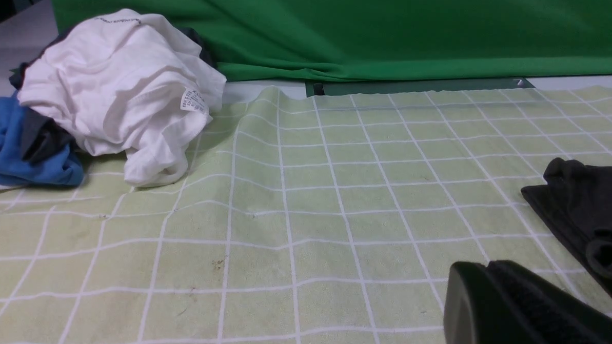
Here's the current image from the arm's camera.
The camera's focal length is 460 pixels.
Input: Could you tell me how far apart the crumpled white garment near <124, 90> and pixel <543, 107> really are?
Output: around 46.8 cm
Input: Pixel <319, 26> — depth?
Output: around 61.6 cm
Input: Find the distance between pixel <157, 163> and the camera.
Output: around 40.1 cm
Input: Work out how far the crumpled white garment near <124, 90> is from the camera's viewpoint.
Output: around 41.8 cm
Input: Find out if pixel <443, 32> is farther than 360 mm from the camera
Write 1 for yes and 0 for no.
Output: 1
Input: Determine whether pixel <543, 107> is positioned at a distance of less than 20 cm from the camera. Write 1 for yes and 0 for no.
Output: 0
